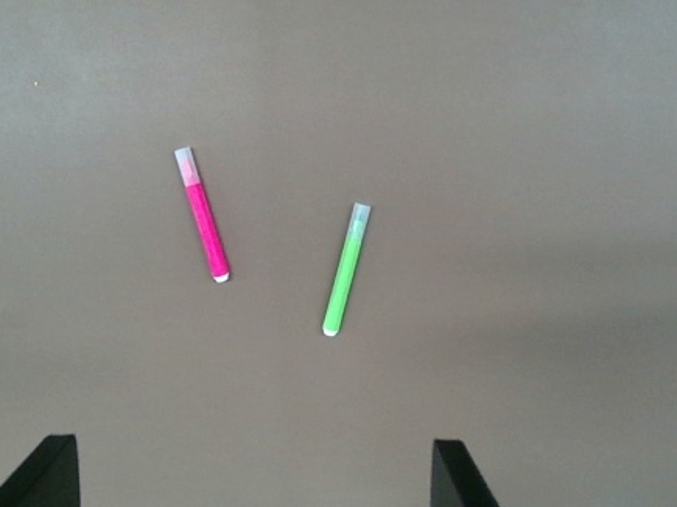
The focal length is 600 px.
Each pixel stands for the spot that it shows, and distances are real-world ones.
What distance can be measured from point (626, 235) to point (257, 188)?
0.35m

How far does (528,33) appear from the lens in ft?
1.78

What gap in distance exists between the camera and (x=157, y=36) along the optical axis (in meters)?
0.54

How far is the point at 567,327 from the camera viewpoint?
598mm

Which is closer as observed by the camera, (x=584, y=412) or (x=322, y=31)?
(x=322, y=31)

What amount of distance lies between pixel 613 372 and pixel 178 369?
16.99 inches

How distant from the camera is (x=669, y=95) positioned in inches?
21.89

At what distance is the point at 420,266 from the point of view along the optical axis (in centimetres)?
58.5

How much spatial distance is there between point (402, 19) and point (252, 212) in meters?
0.22

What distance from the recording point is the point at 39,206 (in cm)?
56.9

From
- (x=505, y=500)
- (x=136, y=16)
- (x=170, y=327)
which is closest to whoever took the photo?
(x=136, y=16)

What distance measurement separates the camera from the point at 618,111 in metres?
0.56

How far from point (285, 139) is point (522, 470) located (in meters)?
0.41

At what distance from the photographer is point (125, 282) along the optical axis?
23.03 inches

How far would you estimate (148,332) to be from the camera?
59.5 centimetres

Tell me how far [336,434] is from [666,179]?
15.72 inches

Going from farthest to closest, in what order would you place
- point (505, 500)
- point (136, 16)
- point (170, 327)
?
point (505, 500) > point (170, 327) > point (136, 16)

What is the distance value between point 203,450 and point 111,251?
226 millimetres

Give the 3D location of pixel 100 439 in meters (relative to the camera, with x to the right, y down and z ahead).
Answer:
(-0.249, 0.194, 0.618)

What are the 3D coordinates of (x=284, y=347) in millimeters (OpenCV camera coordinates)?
(-55, 93, 600)

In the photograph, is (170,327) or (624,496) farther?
(624,496)

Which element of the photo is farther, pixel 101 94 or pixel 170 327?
pixel 170 327

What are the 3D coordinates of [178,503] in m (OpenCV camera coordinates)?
(-0.170, 0.264, 0.633)
